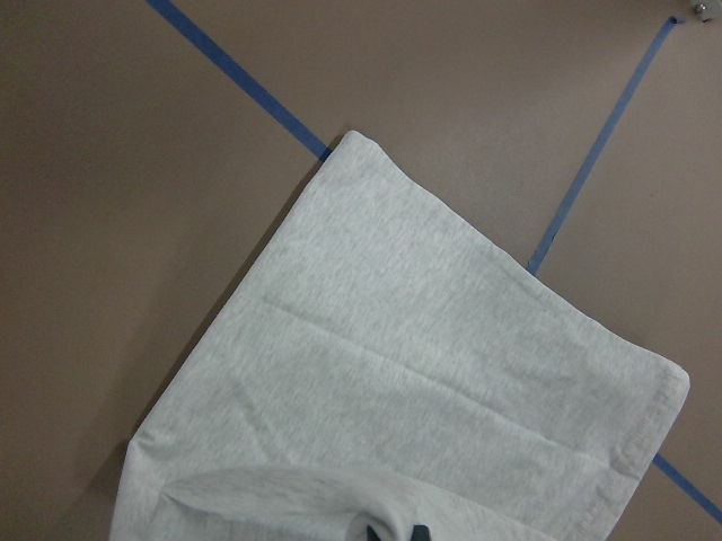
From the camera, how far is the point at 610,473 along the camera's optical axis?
1.297 ft

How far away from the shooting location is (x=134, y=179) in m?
0.287

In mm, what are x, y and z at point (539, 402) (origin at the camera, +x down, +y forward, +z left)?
(95, 384, -130)

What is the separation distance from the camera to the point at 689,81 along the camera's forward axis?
19.41 inches

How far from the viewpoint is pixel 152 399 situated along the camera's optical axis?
286mm

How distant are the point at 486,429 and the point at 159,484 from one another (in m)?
0.215

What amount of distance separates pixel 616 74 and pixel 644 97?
0.124ft

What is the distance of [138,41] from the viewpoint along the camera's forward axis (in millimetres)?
291

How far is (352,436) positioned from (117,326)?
0.154 meters

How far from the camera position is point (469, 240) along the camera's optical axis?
359mm

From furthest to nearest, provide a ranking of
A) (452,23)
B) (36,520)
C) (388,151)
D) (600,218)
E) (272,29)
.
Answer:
(600,218)
(452,23)
(388,151)
(272,29)
(36,520)

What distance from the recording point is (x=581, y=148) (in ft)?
1.407

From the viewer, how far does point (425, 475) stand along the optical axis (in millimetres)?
349

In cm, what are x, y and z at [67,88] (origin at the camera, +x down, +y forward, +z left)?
(-9.7, 27.5, 15.5)

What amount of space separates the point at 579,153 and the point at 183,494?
1.239 ft

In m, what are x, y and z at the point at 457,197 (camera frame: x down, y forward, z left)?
(-0.054, 0.375, -0.068)

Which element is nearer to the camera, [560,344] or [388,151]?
[388,151]

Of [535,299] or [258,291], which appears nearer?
[258,291]

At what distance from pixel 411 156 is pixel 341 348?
0.459ft

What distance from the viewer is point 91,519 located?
26.9cm

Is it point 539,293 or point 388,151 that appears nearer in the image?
point 388,151

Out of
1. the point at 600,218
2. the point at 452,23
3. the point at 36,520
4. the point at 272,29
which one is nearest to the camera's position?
the point at 36,520

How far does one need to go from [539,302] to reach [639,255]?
12.9cm
